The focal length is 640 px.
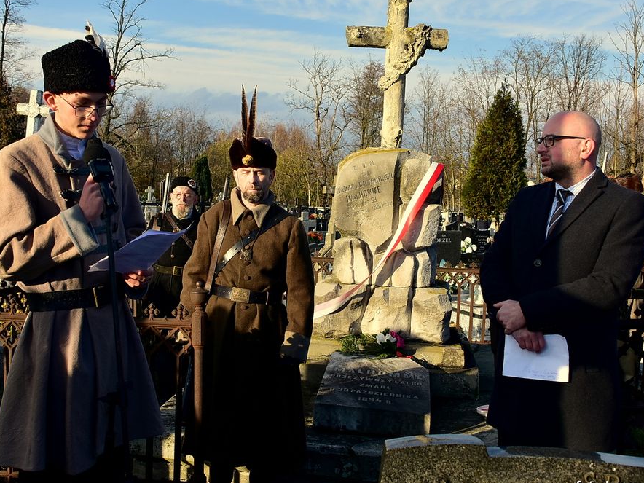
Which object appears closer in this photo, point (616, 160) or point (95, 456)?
point (95, 456)

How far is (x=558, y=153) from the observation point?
9.14 ft

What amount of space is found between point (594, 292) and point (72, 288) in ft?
6.65

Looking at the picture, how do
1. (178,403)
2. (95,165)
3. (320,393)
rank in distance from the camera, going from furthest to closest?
(320,393) → (178,403) → (95,165)

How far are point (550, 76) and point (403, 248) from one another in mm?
35400

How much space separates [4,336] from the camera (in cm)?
335

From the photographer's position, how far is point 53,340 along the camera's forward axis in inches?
92.6

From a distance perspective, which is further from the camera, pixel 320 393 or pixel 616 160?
pixel 616 160

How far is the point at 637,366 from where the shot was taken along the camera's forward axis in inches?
196

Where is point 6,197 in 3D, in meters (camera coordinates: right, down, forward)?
(-1.11, -0.15, 2.23)

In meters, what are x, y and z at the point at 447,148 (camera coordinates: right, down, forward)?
(7.71, -5.72, 39.38)

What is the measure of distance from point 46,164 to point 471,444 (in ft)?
5.83

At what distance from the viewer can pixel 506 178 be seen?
949 inches

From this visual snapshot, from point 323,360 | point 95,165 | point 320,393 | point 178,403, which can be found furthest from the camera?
point 323,360

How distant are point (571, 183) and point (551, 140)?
0.68ft

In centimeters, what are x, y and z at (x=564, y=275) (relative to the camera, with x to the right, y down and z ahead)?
(101, 14, 271)

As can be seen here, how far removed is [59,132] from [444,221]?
23144 mm

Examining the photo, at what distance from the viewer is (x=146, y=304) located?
249 inches

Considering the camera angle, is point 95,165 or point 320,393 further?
point 320,393

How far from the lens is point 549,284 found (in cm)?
273

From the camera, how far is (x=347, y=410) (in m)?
4.35

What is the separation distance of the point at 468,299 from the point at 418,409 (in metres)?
6.59

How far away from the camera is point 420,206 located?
6091 mm
